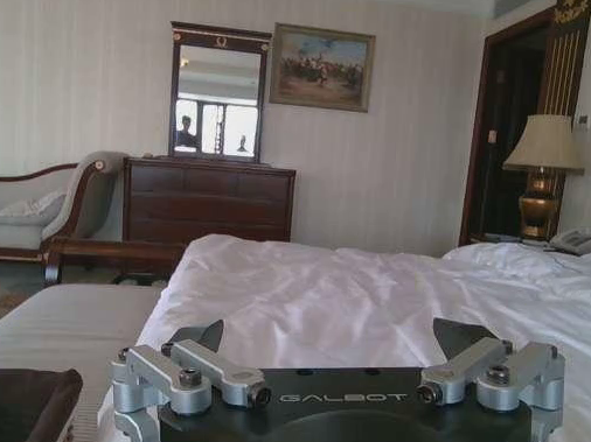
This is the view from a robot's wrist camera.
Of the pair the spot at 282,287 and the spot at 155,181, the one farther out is the spot at 155,181.
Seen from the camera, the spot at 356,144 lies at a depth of 12.5 feet.
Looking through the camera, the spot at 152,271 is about 10.3 feet away.
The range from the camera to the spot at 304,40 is 11.9 feet.
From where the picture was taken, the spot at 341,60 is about 12.1 feet away.
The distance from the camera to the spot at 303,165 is 12.4 feet.
